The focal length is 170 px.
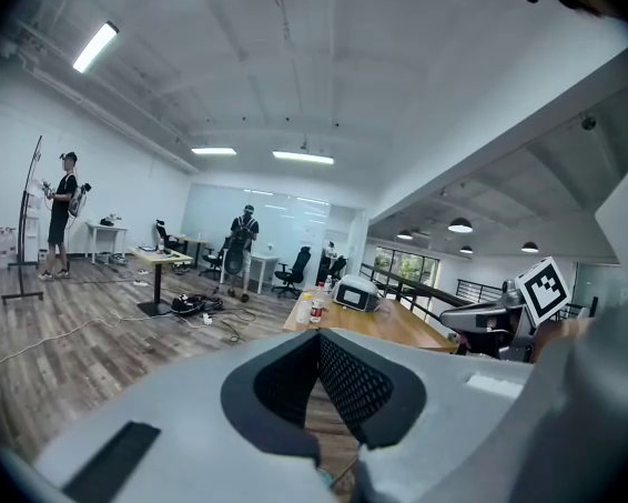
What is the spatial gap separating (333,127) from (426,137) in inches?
84.23

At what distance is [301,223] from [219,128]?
3.314m

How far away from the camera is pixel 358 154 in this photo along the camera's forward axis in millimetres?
3654

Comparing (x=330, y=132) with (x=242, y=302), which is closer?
(x=242, y=302)

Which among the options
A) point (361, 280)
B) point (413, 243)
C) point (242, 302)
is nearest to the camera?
point (361, 280)

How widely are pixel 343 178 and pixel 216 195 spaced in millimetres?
3719

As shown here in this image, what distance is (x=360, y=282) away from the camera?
1243 millimetres

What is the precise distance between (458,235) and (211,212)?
9.183m

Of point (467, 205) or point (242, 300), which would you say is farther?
point (467, 205)

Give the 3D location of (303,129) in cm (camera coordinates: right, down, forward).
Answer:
(-24.9, -266.1, 314.3)

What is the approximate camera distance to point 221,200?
446.4cm

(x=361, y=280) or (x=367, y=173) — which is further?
(x=367, y=173)

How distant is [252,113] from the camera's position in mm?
2985

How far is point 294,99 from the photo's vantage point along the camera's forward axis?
8.123 ft

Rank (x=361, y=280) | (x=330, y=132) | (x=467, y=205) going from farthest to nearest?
(x=467, y=205) > (x=330, y=132) > (x=361, y=280)

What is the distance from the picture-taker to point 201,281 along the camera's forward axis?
3.243 meters

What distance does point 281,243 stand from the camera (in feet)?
14.195

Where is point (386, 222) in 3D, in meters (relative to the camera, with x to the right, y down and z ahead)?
(2.814, -1.109, 6.094)

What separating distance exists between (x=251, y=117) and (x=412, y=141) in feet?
11.377

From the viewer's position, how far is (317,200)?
4.269 meters

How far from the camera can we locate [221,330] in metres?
1.790

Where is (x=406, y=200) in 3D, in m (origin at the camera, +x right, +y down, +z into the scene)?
(1.456, -0.798, 2.352)

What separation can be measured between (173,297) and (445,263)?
8788 mm
